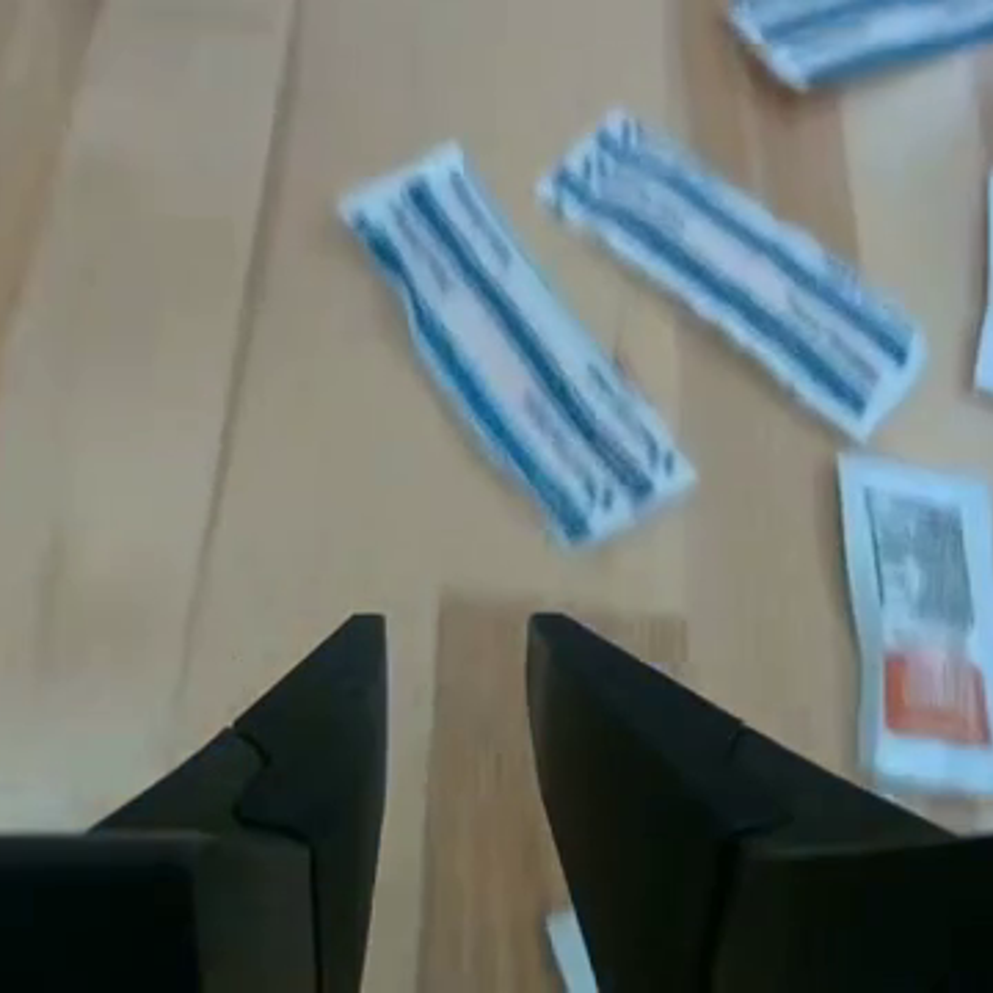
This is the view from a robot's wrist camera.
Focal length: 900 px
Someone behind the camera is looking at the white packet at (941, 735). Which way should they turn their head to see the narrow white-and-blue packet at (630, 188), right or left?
left
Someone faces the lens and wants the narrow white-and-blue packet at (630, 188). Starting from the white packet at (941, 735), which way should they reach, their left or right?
right
